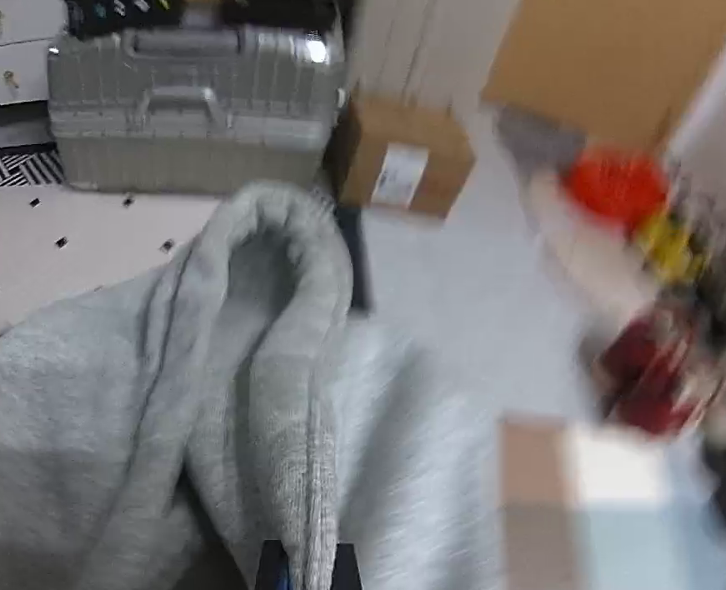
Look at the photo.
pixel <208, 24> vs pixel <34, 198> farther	Pixel <34, 198>
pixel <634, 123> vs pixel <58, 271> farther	Pixel <634, 123>
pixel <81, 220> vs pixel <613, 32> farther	Pixel <613, 32>
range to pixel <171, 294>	17 cm
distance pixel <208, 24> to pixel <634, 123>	137 cm
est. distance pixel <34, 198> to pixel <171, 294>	85 cm
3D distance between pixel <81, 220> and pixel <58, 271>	12 cm
